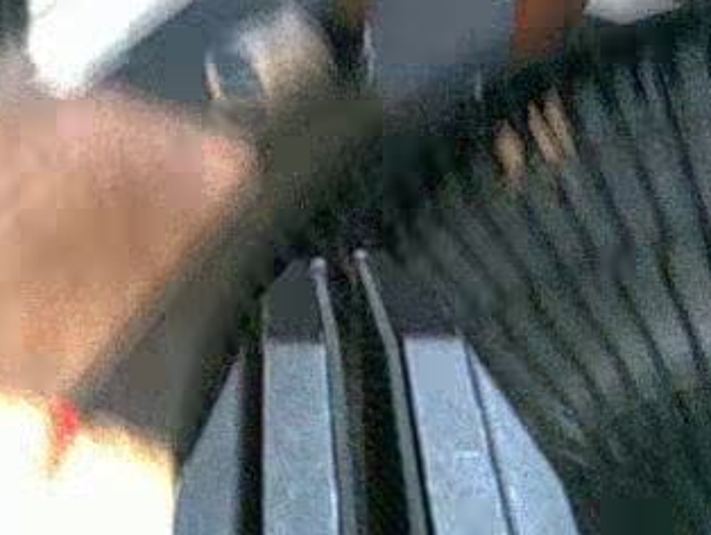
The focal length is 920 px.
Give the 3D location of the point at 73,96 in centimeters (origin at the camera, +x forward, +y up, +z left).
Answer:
(103.0, 19.9, 32.9)

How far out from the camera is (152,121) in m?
1.025

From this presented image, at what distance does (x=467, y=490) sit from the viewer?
0.076m

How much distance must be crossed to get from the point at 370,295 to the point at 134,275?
80.0cm

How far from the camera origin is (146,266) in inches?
34.37

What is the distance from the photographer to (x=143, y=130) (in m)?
1.012

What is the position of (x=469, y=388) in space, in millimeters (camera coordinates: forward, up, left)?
(85, -10, -10)

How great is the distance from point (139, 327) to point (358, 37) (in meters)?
0.516

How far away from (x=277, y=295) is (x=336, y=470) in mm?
23

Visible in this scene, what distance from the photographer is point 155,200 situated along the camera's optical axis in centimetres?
93.5

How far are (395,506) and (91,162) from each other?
93.0cm

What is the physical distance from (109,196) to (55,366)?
213mm

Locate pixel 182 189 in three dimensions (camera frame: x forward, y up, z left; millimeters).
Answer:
(954, 83, 183)

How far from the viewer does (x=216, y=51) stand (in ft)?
3.788

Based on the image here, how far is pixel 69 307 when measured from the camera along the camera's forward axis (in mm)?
824

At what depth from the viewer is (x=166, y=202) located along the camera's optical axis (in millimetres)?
936

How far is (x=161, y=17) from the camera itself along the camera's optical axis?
119.1 centimetres

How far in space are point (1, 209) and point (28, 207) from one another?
0.027 m
